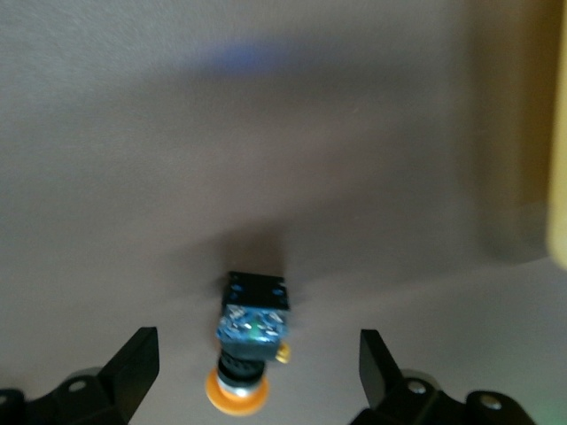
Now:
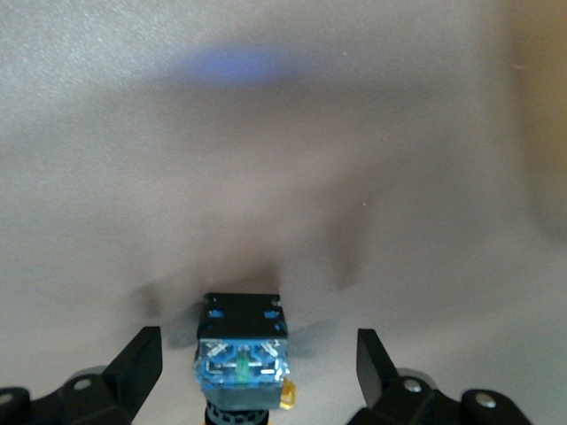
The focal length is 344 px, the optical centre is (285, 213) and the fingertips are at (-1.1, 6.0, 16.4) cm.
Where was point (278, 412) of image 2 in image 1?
[275, 364]
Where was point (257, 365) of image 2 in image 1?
[265, 328]
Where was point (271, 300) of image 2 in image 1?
[278, 281]
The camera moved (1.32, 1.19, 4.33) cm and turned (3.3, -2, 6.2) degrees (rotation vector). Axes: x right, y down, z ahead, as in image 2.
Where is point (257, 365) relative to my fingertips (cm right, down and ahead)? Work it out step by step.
Match in image 1: (265, 328)
Lens distortion: small
With the camera's turn undone = (265, 328) rotated by (-3.3, 2, -6.2) degrees = (291, 351)
Disparity in x = 291 - 257 = 34 px
Pixels from centre = 291 - 285 = 6 px
Depth = (focal length · move right - pixels from centre · move ahead) / disparity = (344 · 1.32 - 6 · 4.33) / 34 = (454.08 - 25.98) / 34 = 428.1 / 34 = 12.6 cm
Right of the camera = (x - centre x) · depth / focal length = (257 - 285) · 12.6 / 344 = -1.0 cm
Down from the camera = (y - centre y) · depth / focal length = (365 - 213) · 12.6 / 344 = 5.6 cm
Offset = (right, down, depth) - fingertips = (-1.0, 5.6, 12.6) - (-1.1, 6.0, 16.4) = (0.1, -0.4, -3.8) cm
Would closing now pinch that exact spot? maybe
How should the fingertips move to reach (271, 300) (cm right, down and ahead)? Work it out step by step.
Match in image 1: (278, 281)
Lens distortion: small
With the camera's turn undone = (278, 281) rotated by (-3.3, 2, -6.2) degrees = (299, 302)
Disparity in x = 299 - 271 = 28 px
Pixels from centre = 299 - 285 = 14 px
Depth = (focal length · move right - pixels from centre · move ahead) / disparity = (344 · 1.32 - 14 · 4.33) / 28 = (454.08 - 60.62) / 28 = 393.46 / 28 = 14.1 cm
Right of the camera = (x - centre x) · depth / focal length = (271 - 285) · 14.1 / 344 = -0.6 cm
Down from the camera = (y - centre y) · depth / focal length = (300 - 213) · 14.1 / 344 = 3.6 cm
Offset = (right, down, depth) - fingertips = (-0.6, 3.6, 14.1) - (-1.1, 6.0, 16.4) = (0.5, -2.4, -2.3) cm
Would closing now pinch that exact spot? no
